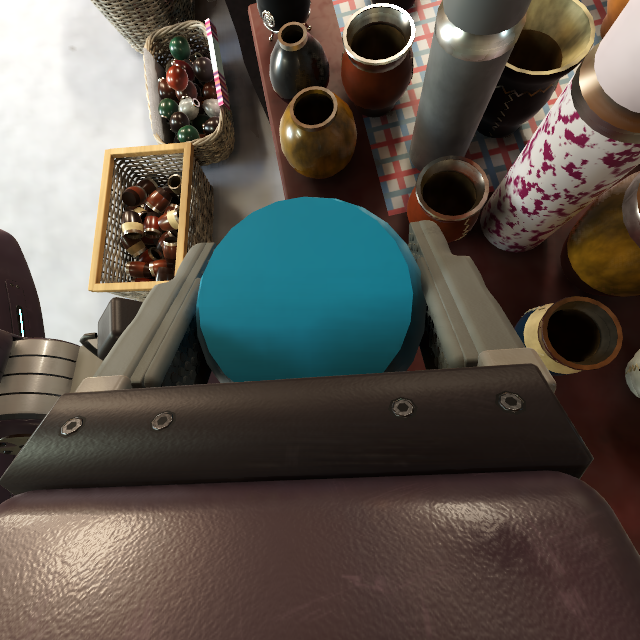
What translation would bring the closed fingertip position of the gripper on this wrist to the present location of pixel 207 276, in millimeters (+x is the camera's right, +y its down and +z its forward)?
(-32, 11, -41)

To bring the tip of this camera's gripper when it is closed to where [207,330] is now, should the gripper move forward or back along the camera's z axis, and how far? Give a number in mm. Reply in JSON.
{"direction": "back", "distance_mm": 45}

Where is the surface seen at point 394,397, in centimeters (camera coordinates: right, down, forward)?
(1.3, 1.4, 6.3)

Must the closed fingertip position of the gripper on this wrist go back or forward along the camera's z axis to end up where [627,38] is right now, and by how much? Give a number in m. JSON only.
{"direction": "forward", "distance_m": 0.102}

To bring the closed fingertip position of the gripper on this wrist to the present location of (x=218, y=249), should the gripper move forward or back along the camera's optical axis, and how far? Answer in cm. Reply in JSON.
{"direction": "back", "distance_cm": 4.0}

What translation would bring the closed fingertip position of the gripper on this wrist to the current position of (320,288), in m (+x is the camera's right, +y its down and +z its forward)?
(0.003, 0.015, -0.046)

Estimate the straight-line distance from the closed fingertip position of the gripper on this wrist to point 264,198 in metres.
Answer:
1.433

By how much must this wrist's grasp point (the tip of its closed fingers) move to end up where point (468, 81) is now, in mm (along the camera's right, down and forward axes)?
(168, -241, 247)

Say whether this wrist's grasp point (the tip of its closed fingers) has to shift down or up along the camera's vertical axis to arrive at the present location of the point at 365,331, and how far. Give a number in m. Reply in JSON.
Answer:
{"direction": "down", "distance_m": 0.028}

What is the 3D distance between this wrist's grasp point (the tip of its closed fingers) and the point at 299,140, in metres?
0.424

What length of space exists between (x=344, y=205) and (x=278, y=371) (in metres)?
0.054

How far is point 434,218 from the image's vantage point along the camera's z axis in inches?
18.46

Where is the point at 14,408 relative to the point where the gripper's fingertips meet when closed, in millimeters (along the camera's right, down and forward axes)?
(-176, 76, 57)

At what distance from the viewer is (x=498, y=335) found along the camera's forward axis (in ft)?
0.279

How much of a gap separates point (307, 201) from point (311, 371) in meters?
0.052

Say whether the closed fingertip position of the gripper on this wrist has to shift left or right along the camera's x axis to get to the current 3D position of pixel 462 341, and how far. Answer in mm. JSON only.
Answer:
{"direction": "right", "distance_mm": 37}

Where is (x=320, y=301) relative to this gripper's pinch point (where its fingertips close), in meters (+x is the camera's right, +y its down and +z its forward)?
(0.003, 0.019, -0.047)

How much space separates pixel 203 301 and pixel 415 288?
0.209ft

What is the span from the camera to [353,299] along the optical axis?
4.09 inches

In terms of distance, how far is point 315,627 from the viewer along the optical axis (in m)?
0.040
